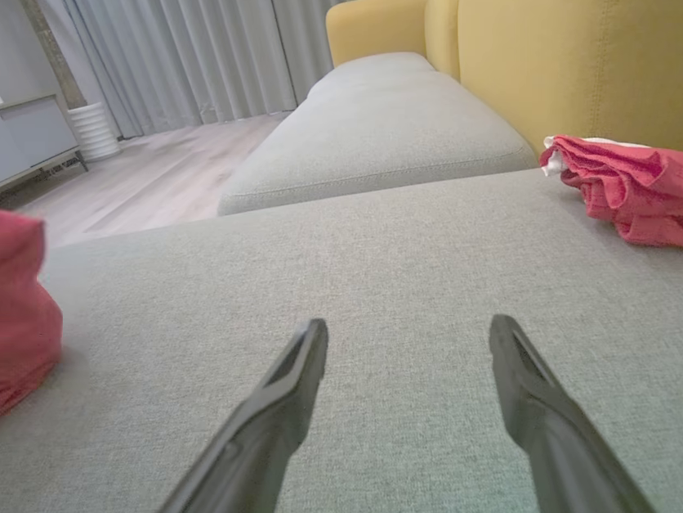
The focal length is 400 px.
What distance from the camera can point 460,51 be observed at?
4.837 ft

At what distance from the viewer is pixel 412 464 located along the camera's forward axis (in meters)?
0.163

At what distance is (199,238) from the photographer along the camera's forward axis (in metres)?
0.420

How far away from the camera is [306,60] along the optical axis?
3.674m

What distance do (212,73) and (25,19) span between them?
1.249m

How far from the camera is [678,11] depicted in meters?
0.448

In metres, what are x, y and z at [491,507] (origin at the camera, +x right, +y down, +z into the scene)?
(0.058, 0.098, 0.142)

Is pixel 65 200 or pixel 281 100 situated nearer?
pixel 65 200

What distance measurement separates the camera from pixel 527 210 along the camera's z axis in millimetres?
327

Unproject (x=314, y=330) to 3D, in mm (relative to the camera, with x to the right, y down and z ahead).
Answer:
(-7, 19, 102)

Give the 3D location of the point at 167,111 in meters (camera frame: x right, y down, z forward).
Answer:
(-1.532, -1.284, 3.992)

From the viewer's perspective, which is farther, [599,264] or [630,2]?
[630,2]

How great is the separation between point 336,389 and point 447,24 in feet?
5.755

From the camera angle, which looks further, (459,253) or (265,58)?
(265,58)

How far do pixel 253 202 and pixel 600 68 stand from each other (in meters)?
0.551

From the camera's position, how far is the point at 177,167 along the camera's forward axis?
262.6cm

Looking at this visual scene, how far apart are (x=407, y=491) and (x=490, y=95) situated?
3.504 feet

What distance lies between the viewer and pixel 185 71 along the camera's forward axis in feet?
12.513

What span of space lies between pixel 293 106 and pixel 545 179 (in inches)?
147.65

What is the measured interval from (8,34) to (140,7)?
3.296 feet

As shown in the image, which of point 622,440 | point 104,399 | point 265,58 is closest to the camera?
point 622,440

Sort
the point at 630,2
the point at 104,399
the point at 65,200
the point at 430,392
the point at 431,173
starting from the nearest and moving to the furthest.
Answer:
1. the point at 430,392
2. the point at 104,399
3. the point at 630,2
4. the point at 431,173
5. the point at 65,200

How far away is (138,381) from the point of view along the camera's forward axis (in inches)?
9.62
